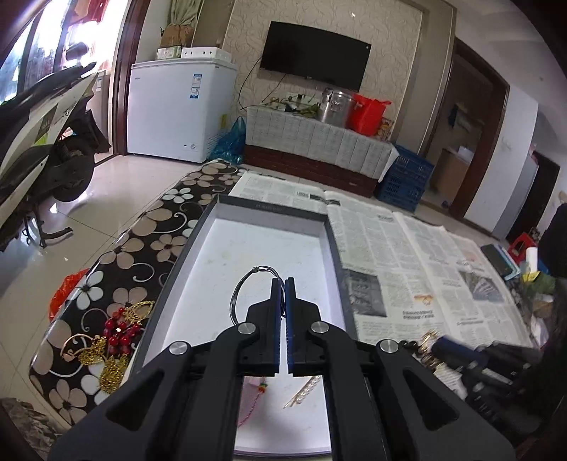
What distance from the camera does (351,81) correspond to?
59.19 inches

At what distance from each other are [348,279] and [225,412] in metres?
0.260

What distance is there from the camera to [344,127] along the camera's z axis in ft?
4.982

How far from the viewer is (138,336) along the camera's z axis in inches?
5.98

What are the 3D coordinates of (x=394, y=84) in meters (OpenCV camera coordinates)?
(1.042, -1.357, 1.454)

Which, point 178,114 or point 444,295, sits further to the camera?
point 178,114

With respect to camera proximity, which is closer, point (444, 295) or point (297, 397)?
point (297, 397)

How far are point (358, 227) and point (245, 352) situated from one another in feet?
1.194

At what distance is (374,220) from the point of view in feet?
1.426

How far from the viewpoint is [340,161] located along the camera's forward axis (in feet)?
5.237

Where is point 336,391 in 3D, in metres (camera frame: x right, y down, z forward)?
(0.015, 0.044, 0.047)

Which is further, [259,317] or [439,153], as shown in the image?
[439,153]

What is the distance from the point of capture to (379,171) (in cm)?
157.0

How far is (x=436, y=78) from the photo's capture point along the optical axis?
127.4cm

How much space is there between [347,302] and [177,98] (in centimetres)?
168.9

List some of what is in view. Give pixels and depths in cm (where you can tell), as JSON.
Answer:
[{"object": "thin silver wire bangle", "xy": [237, 289]}, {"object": "pearl hair clip", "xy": [304, 392], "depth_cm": 15.0}, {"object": "scooter", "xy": [43, 117]}, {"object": "freezer", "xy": [177, 110], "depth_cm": 129.3}, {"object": "dark-rimmed tray", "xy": [198, 231], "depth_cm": 24.8}, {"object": "floral table cover", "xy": [142, 231], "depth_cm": 26.6}]

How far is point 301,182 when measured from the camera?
5.483 feet

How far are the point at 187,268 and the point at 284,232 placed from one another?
0.157 metres
